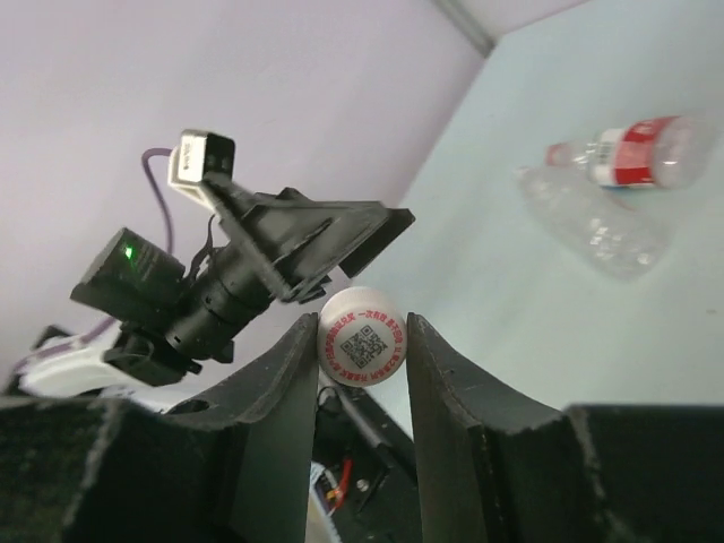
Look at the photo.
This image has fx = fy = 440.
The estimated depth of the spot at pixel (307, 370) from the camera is 110 millimetres.
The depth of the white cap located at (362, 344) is 135 millimetres.
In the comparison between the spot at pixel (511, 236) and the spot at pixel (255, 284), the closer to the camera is the spot at pixel (255, 284).
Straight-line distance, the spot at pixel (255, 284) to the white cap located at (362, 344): 206 millimetres.
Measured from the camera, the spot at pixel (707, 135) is 406 millimetres away.
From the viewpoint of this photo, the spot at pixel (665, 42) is 518 millimetres away.
